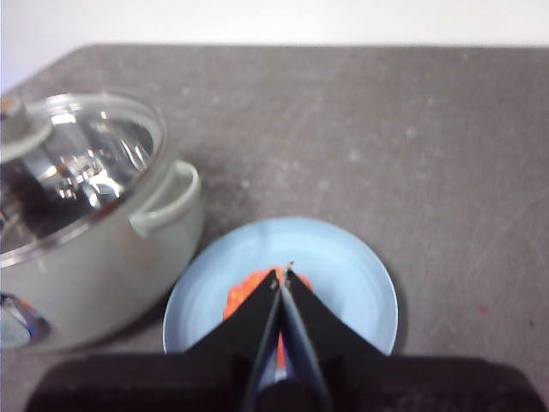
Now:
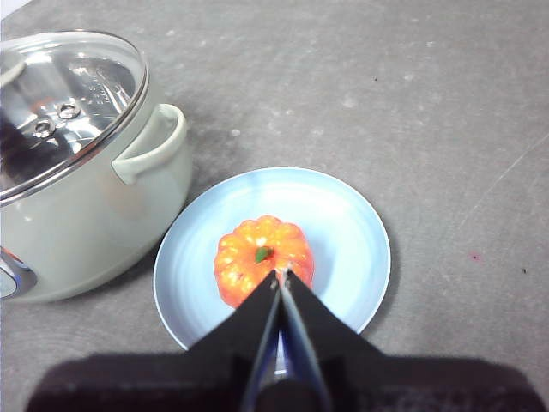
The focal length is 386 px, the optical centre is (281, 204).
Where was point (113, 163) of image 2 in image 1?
[131, 220]
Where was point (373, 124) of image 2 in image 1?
[378, 177]
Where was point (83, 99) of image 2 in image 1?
[102, 154]
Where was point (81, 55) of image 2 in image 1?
[103, 116]
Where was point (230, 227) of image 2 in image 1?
[239, 278]
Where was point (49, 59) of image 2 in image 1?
[73, 120]
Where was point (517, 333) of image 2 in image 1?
hidden
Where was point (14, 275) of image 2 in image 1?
[27, 324]
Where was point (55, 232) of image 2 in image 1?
[71, 284]
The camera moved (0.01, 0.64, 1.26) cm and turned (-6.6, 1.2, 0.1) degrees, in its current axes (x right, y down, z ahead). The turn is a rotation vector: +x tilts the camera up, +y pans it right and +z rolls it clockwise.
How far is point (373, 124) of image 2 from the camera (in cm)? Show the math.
Same point in image 1: (378, 177)
Lens distortion: small
Corrected for the turn = (378, 177) rotated by (6.6, -1.2, -0.1) degrees = (371, 132)
Disparity in y = 132 - 124 = 8 px, too small to triangulate
Estimated depth ~ 44.6 cm
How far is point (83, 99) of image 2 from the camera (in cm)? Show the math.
Same point in image 1: (102, 154)
Lens distortion: small
Corrected for the turn = (102, 154) rotated by (6.6, -1.2, -0.1) degrees = (88, 107)
Disparity in y = 107 - 99 = 8 px, too small to triangulate
Estimated depth ~ 41.7 cm
